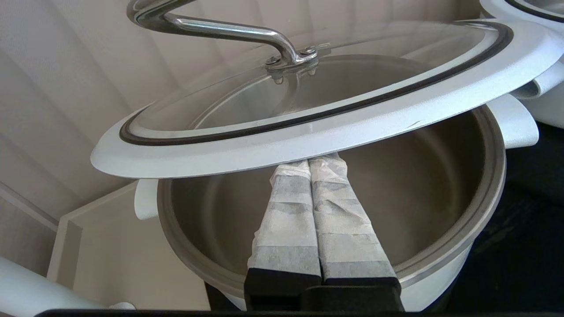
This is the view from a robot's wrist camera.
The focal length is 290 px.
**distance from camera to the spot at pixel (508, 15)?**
around 32.7 centimeters

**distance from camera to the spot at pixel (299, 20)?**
around 45.5 centimeters

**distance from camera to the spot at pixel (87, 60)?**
around 38.3 centimeters

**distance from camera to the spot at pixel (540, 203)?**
around 32.6 centimeters

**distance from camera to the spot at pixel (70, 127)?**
around 41.1 centimeters

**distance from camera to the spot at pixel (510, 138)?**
around 26.3 centimeters

